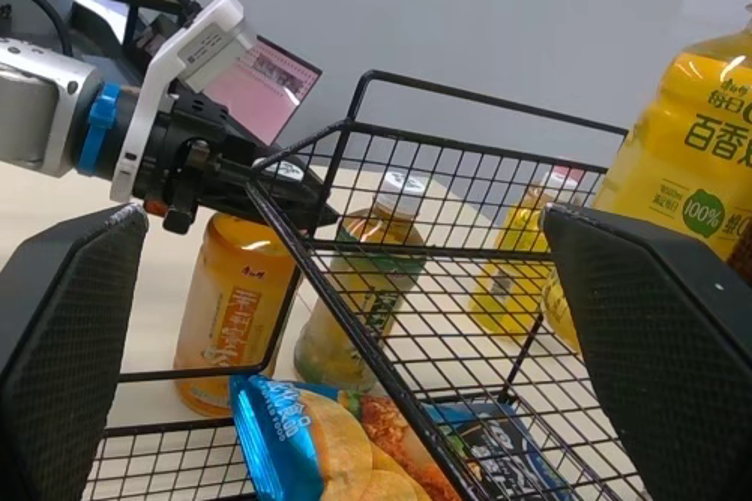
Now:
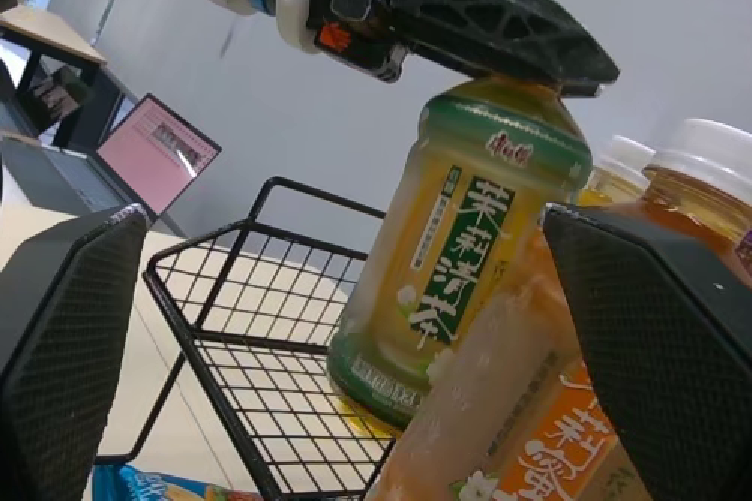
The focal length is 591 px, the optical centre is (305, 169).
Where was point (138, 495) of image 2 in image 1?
[273, 401]
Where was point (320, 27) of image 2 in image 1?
moved
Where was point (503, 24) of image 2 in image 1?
moved
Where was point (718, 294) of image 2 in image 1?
on the gripper
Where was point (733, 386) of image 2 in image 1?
on the gripper
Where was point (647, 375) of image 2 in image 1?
on the gripper
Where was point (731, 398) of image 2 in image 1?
on the gripper
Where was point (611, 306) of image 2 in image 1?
on the gripper
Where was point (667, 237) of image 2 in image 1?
on the gripper
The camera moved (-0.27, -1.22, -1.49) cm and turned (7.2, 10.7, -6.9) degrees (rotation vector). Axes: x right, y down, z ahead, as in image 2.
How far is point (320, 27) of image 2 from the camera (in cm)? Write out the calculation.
Match in image 1: it moved, so can't triangulate
Estimated depth ~ 22.5 cm
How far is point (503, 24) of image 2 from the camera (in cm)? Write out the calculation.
Match in image 1: it moved, so can't triangulate
Estimated depth ~ 18.5 cm
